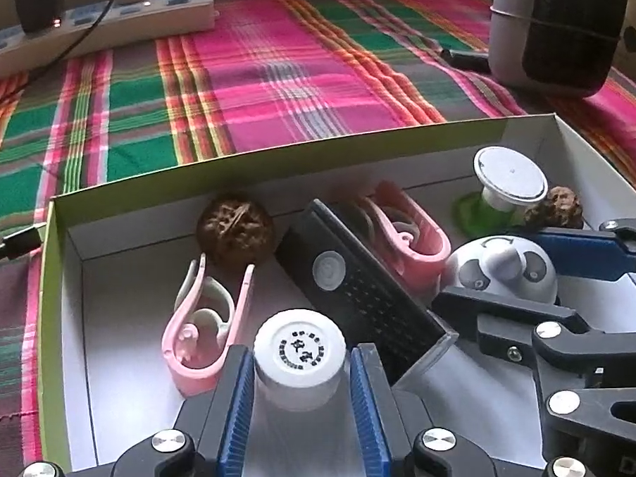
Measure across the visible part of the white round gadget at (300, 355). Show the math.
True size ≈ 3.1 cm
Edge pixels: (292, 310), (311, 410)
Size in the image = sqrt((311 - 292)^2 + (410 - 310)^2) = 102 px
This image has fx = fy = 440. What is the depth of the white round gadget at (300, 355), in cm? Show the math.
Depth = focal length * true size / size in the image = 440 * 3.1 / 102 = 13.4 cm
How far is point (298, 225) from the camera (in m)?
0.152
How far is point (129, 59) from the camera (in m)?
0.293
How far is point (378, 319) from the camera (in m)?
0.129
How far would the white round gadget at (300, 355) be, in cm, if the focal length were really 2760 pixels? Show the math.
Depth = focal length * true size / size in the image = 2760 * 3.1 / 102 = 83.9 cm
